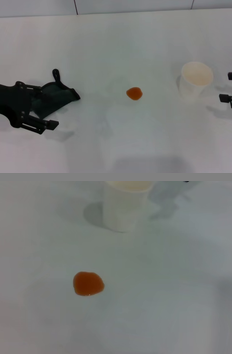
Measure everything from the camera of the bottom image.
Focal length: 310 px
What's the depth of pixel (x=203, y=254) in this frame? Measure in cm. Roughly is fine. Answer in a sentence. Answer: The camera is separated from pixel (x=203, y=254) by 48 centimetres.
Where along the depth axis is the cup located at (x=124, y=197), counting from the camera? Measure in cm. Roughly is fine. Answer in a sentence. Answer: Along the camera's viewing axis, the cup located at (x=124, y=197) is 42 centimetres out.
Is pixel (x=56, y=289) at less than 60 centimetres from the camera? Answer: yes
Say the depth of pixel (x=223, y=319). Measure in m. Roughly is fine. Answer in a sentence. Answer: Along the camera's viewing axis, pixel (x=223, y=319) is 0.40 metres out.
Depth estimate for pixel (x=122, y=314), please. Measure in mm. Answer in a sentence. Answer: Relative to the camera, pixel (x=122, y=314) sits at a depth of 372 millimetres.
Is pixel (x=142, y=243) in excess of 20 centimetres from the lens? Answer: yes
